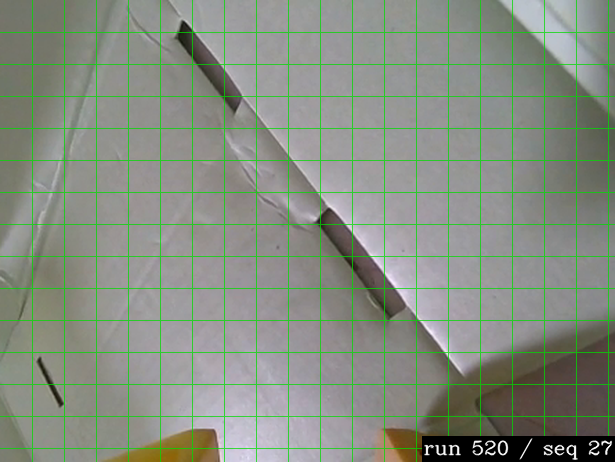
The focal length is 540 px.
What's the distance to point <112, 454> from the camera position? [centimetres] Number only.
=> 16.6
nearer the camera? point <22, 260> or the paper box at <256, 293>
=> paper box at <256, 293>
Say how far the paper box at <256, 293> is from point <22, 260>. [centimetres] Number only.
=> 10.4
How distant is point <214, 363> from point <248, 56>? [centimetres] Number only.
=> 6.6
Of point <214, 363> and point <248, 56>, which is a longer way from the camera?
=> point <214, 363>
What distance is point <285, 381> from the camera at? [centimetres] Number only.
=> 10.6
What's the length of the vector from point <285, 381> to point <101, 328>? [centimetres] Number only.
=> 7.1
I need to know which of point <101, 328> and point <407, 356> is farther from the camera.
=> point <101, 328>
